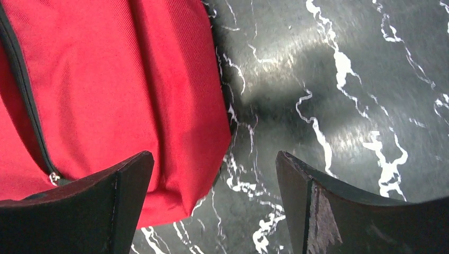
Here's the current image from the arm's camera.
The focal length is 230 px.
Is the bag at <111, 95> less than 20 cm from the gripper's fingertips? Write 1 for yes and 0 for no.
1
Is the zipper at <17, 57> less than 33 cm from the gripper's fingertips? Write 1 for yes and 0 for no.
1
